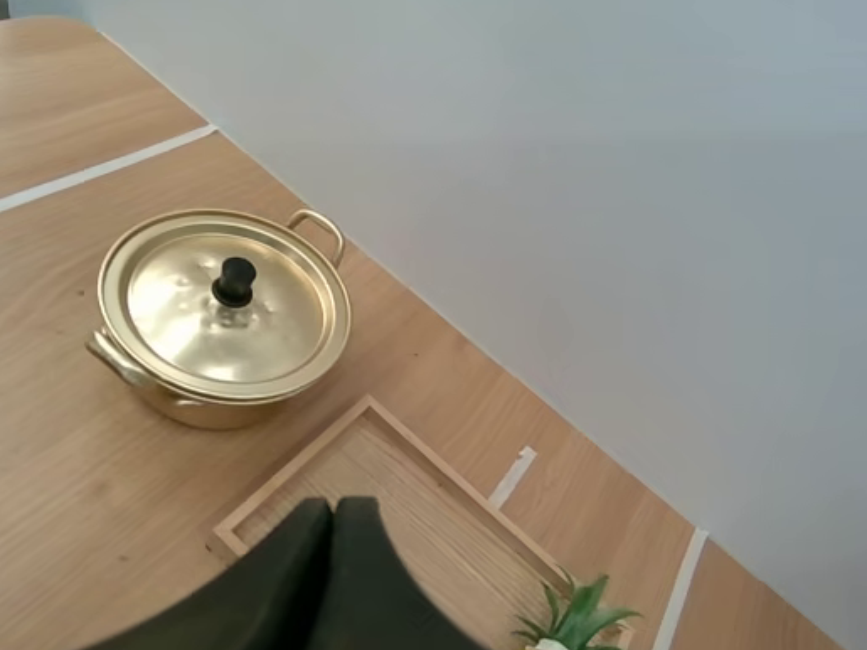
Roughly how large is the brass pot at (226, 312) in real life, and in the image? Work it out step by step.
Real size ≈ 16.4 cm
Edge pixels: (103, 319), (351, 319)
Apparent size = 351 - 103 = 248 px
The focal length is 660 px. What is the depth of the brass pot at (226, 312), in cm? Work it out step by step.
Distance from the camera = focal length · real size / apparent size = 660 · 16.4 / 248 = 43.6 cm
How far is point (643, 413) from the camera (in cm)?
55.6
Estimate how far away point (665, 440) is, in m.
0.556
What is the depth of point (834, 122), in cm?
38.2
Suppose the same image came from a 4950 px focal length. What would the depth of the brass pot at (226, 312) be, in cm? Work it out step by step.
Distance from the camera = focal length · real size / apparent size = 4950 · 16.4 / 248 = 327.3 cm
